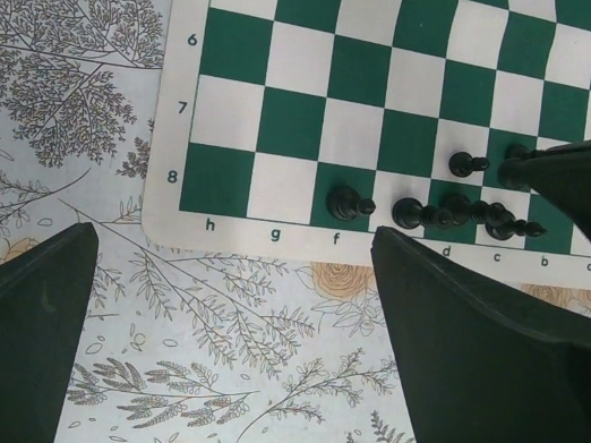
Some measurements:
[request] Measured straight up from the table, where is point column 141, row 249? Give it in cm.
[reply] approx. 0.0 cm
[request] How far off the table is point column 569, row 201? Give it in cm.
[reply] approx. 10.0 cm
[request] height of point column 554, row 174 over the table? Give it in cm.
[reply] approx. 9.7 cm
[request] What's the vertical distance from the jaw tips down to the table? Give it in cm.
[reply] approx. 11.8 cm
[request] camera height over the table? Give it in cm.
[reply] approx. 26.4 cm
